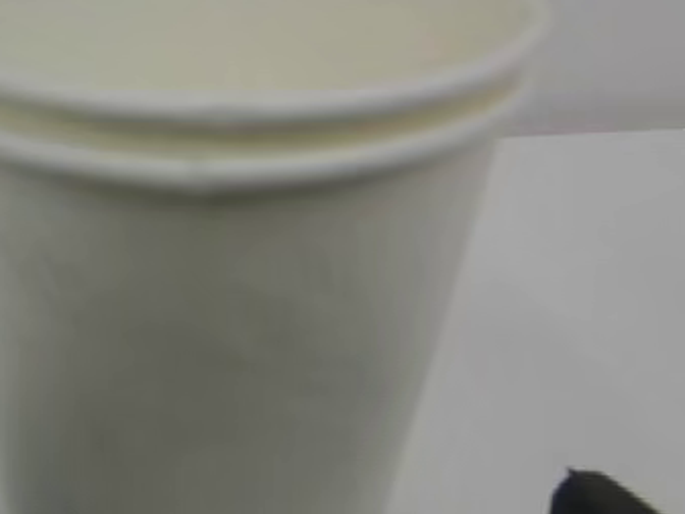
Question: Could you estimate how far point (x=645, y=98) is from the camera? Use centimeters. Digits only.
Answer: 35.2

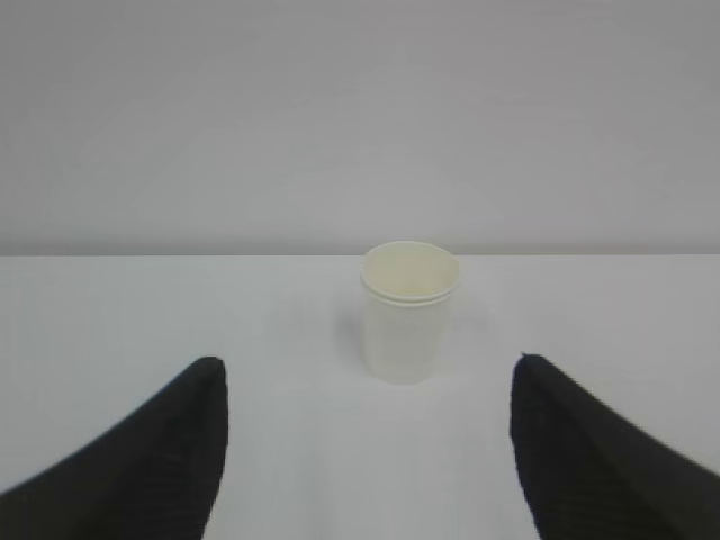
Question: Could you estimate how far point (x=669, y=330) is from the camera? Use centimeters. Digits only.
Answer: 48.5

